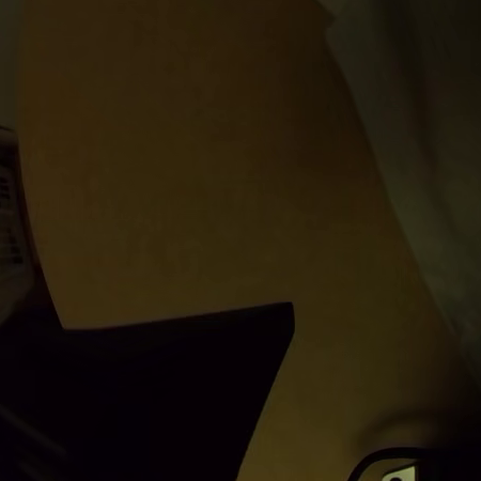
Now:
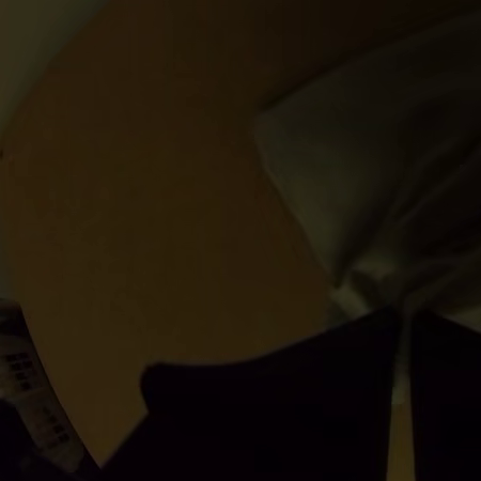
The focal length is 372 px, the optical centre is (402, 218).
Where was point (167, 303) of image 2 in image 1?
out of view
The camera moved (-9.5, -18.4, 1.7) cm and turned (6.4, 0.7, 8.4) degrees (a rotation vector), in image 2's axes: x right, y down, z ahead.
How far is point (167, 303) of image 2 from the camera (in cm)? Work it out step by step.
Match in image 1: out of view, so can't triangulate
Depth: about 18.1 cm
